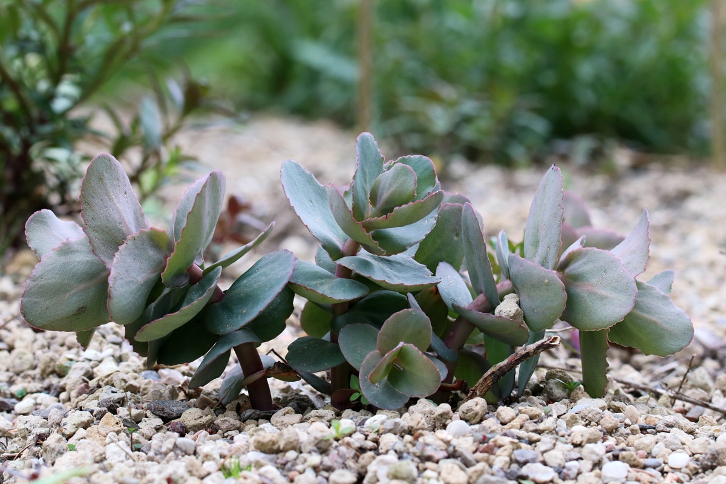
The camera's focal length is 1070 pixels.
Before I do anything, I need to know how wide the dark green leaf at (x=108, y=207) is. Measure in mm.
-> 27 mm
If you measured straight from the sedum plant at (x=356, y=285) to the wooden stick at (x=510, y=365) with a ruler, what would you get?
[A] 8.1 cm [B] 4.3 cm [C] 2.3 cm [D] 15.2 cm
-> A
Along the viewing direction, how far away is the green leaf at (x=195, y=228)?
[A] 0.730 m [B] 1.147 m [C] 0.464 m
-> C
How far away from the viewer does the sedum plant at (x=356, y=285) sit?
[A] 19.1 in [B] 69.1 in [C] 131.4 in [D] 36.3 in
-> A
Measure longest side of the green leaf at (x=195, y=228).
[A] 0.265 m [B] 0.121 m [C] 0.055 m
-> C
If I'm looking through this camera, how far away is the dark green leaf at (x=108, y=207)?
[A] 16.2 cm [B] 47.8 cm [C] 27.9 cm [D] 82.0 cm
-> B
